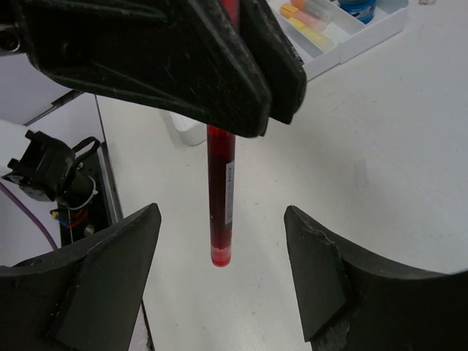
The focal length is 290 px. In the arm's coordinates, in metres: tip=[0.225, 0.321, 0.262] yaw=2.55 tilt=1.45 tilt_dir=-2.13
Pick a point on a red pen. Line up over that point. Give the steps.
Red pen: at (221, 142)
Spot straight below the gripper: (222, 211)
Gap right in the image ≈ 0.020 m
Gap up in the image ≈ -0.006 m (measured in the arm's xy plane; from this camera angle, the point appears above the landing spot)
Image right, in the arm's axes = (cos(yaw), sin(yaw)) = (cos(2.55), sin(2.55)) = (-0.830, 0.558)
Image up, in the arm's axes = (-sin(yaw), cos(yaw)) = (-0.558, -0.830)
Move = gap right × image right + gap up × image up = 0.020 × (-0.830, 0.558) + (-0.006) × (-0.558, -0.830) = (-0.013, 0.016) m
New position = tip + move = (0.225, 0.321) + (-0.013, 0.016) = (0.212, 0.337) m
Distance to move = √((-0.013)² + 0.016²) = 0.021 m
Lined up before moving (within 0.02 m)? 0.021 ≥ 0.02, so no
